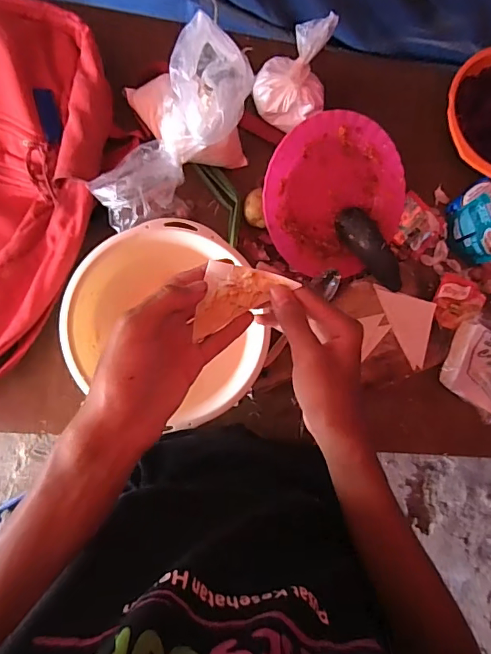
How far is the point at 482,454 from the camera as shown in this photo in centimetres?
70.4

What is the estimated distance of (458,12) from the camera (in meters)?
0.90

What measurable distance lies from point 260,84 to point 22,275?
0.41m

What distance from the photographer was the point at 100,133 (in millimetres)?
622

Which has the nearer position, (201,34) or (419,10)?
(201,34)

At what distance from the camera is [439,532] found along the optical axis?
1476 millimetres

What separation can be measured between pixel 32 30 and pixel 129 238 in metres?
0.30

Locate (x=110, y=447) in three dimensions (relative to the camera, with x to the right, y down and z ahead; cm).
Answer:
(-8.4, 7.6, 28.5)

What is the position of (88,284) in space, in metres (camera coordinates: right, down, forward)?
(-0.190, -0.051, 0.566)

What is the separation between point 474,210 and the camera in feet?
2.16

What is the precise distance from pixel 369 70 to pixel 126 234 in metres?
0.48

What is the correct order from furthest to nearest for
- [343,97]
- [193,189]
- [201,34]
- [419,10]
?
[419,10] → [343,97] → [193,189] → [201,34]

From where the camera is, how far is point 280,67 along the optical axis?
2.058 ft

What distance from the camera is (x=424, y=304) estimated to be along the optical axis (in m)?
0.69

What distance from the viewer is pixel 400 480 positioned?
4.900 feet

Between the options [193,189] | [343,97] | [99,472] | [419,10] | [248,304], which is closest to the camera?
[99,472]

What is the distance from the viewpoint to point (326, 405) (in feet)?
1.09

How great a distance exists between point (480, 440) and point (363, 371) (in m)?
0.22

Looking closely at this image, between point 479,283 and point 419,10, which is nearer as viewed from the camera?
point 479,283

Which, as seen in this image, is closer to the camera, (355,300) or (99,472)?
(99,472)

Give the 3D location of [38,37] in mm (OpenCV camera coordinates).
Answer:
(-264, -369, 617)

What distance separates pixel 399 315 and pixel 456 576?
1301 mm

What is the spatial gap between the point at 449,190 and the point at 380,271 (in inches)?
7.64
